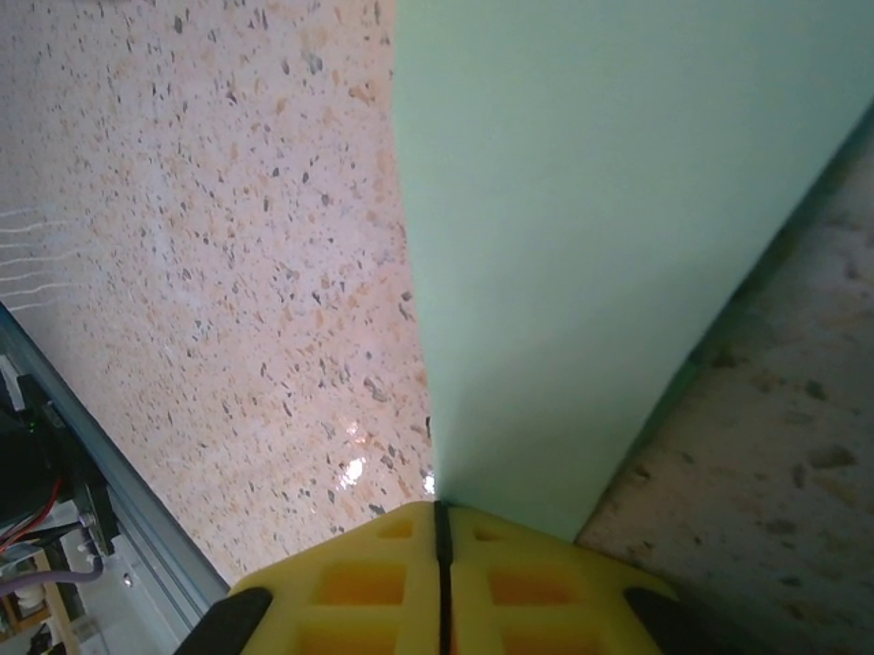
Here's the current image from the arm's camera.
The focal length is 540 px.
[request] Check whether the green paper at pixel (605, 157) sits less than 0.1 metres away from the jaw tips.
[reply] Yep.
